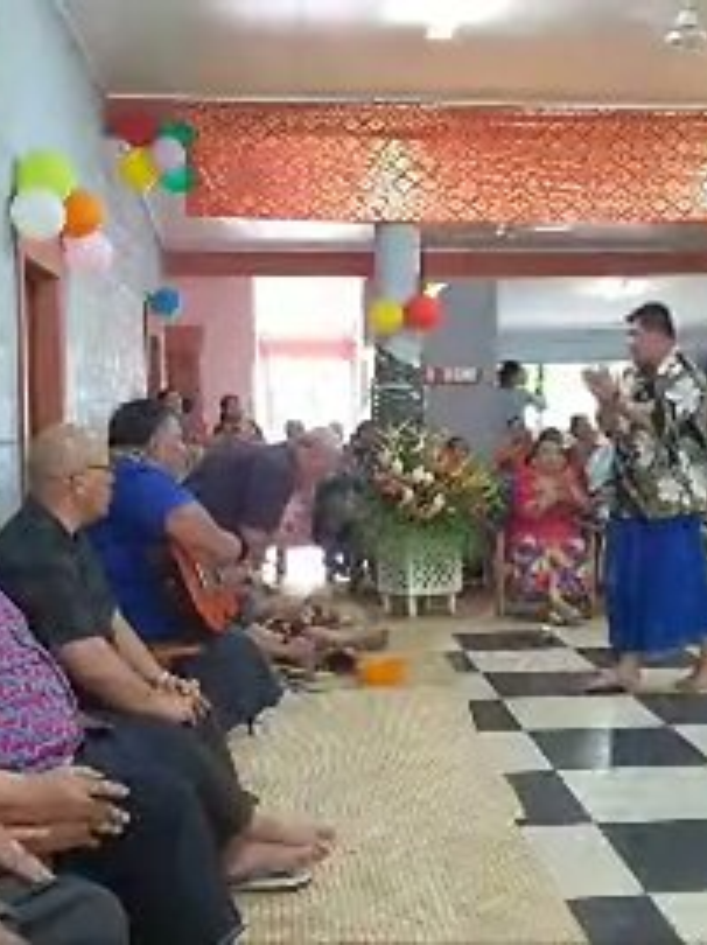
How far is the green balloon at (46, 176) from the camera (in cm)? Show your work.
Opposite edges: (12, 172), (76, 172)
Physical size ≈ 19.0 cm
Size in the image = 76 − 12 = 64 px
Focal length ≈ 1610 px
Depth = focal length × physical size / size in the image = 1610 × 19.0 / 64 = 478.0 cm
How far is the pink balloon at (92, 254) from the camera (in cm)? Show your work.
Opposite edges: (64, 252), (115, 252)
Physical size ≈ 17.8 cm
Size in the image = 115 − 64 = 51 px
Depth = focal length × physical size / size in the image = 1610 × 17.8 / 51 = 561.9 cm
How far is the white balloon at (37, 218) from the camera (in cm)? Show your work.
Opposite edges: (9, 213), (66, 213)
Physical size ≈ 16.6 cm
Size in the image = 66 − 9 = 57 px
Depth = focal length × physical size / size in the image = 1610 × 16.6 / 57 = 468.9 cm
